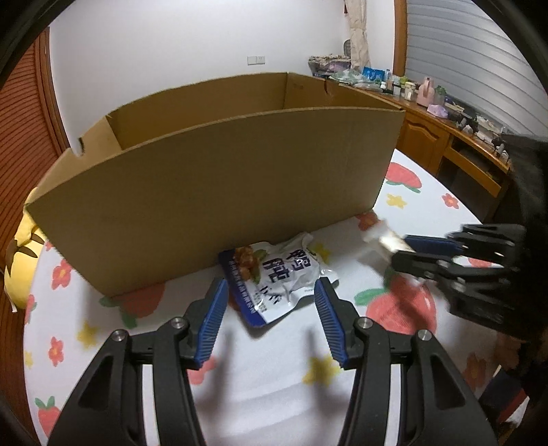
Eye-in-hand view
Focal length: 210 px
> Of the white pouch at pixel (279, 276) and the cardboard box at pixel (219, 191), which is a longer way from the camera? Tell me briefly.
The farther one is the white pouch.
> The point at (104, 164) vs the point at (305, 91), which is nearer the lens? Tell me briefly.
The closer one is the point at (104, 164).
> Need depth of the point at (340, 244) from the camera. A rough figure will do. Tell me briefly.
Estimated at 19 centimetres.
